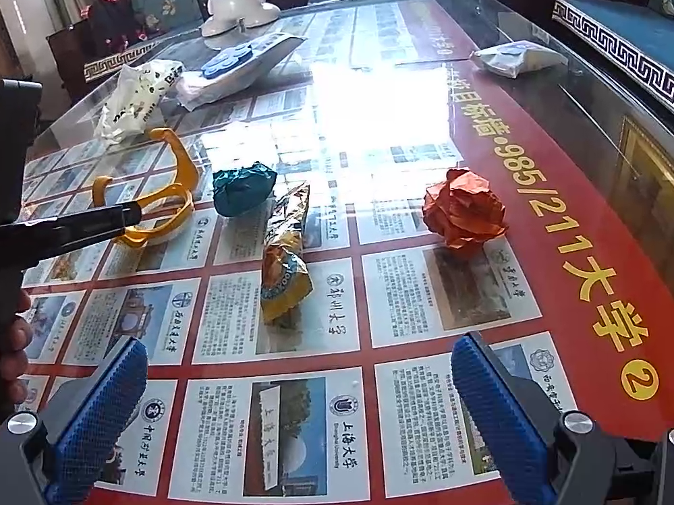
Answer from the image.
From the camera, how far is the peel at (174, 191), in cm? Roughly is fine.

37 centimetres

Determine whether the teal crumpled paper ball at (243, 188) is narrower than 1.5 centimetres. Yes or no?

no

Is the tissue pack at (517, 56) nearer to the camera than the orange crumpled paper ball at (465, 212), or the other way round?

the orange crumpled paper ball

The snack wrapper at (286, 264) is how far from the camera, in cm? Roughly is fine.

23 centimetres

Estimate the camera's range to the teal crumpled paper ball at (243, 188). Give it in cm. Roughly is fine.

30 centimetres

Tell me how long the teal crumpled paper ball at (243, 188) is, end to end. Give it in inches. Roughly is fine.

2 inches

